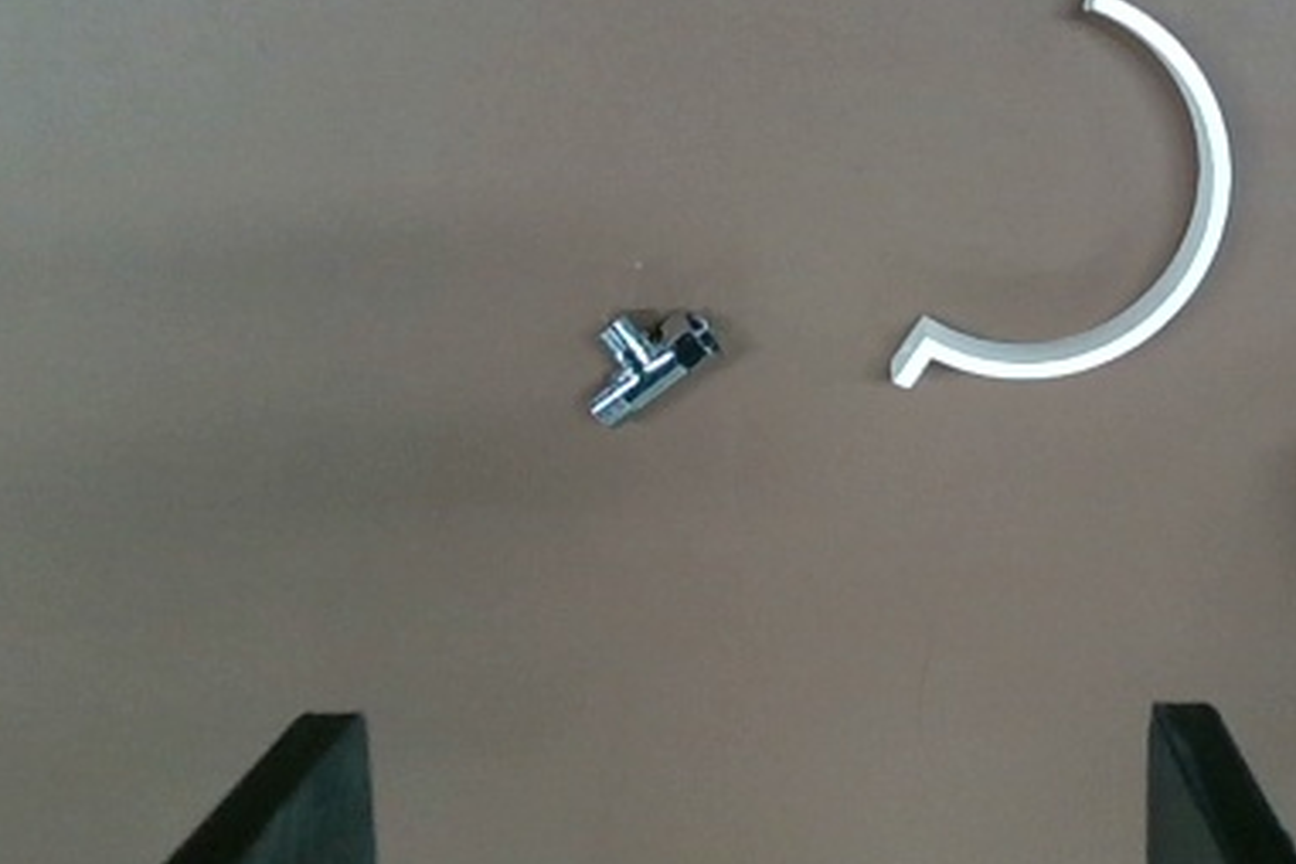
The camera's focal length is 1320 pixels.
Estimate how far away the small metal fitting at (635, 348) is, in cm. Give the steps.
Real size ~ 3.5 cm
Opposite edges: (616, 322), (666, 391)
Apparent size = sqrt((666 - 616)**2 + (391 - 322)**2) = 85 px
Depth = focal length * real size / apparent size = 1320 * 3.5 / 85 = 54.4 cm
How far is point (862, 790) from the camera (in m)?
0.589
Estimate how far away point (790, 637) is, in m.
0.575
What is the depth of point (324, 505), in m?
0.564
